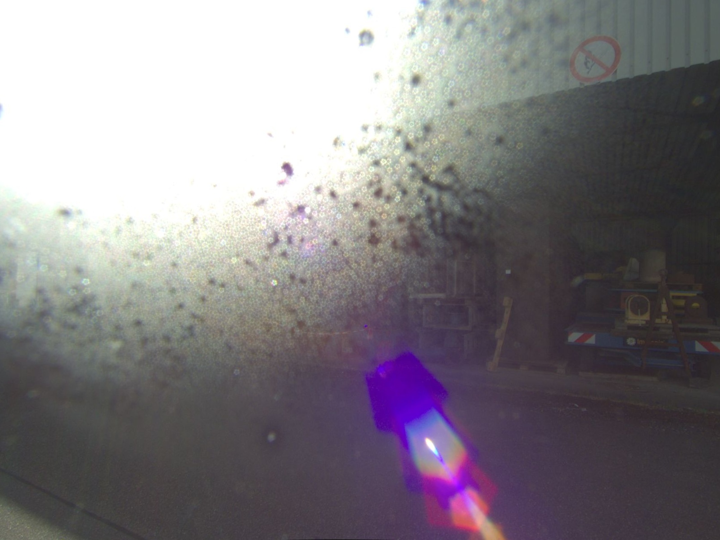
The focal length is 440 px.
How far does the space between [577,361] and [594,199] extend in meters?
10.0

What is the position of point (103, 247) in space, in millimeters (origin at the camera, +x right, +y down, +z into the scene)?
(-8752, -751, 14638)

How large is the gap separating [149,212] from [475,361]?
1984 centimetres

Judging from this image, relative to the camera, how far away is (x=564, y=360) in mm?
7406

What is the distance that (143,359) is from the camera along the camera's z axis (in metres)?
8.00

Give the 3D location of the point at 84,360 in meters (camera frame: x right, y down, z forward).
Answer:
(-4.99, 1.58, 7.71)

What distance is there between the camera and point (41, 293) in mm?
13395

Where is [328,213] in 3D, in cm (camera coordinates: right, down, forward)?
(-150, -253, 2074)

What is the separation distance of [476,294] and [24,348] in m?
9.38

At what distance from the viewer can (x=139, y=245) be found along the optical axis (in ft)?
49.8

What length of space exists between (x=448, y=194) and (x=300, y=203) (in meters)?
6.19

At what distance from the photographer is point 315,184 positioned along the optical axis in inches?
649

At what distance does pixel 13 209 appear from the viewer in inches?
927

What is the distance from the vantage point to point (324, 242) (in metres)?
23.9

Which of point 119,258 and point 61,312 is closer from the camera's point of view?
point 61,312

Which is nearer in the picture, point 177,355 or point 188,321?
point 177,355

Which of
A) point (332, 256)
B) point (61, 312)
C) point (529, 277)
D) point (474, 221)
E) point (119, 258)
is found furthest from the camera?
point (332, 256)

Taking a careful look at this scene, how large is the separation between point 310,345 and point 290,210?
41.5 ft

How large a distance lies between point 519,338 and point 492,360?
0.61 meters

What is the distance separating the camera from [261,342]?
10.2 m

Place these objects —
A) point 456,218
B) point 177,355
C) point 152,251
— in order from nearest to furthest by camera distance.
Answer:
point 177,355 < point 152,251 < point 456,218

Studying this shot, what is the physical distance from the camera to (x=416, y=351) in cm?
793

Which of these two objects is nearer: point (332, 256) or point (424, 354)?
point (424, 354)
